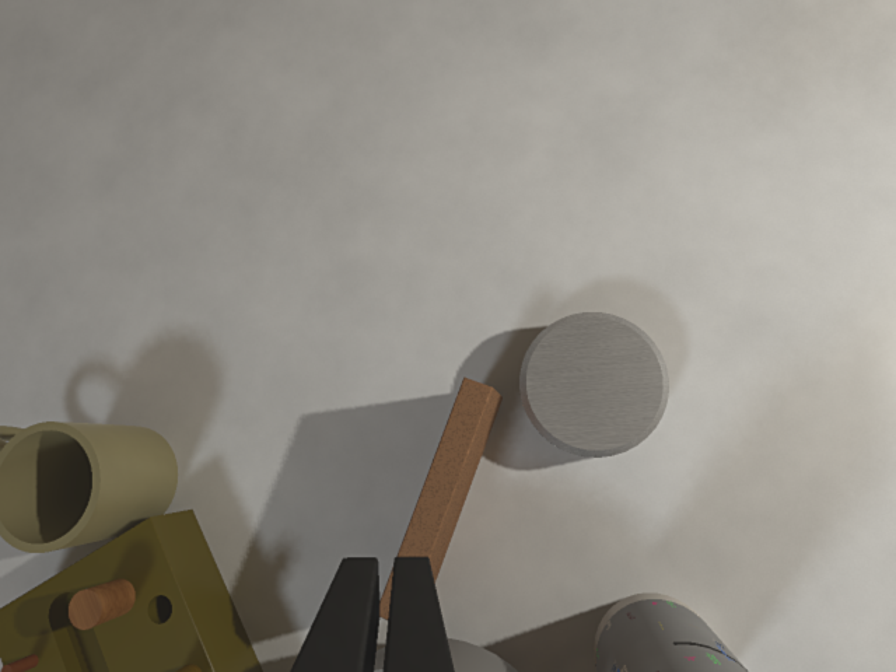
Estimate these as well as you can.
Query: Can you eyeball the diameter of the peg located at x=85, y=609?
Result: 0.021 metres
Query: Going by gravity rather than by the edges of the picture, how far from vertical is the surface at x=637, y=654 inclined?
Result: 0 degrees
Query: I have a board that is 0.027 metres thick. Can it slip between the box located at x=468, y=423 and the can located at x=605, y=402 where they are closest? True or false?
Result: false
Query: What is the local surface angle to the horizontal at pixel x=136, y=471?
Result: 90 degrees
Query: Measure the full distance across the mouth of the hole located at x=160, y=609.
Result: 0.016 metres
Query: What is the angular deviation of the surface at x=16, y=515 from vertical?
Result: 0 degrees
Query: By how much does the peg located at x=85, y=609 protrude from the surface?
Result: 0.027 metres
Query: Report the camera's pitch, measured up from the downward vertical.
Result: 14 degrees
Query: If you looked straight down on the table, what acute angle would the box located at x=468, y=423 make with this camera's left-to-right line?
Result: 69 degrees
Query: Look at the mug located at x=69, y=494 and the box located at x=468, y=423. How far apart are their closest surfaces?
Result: 0.172 metres
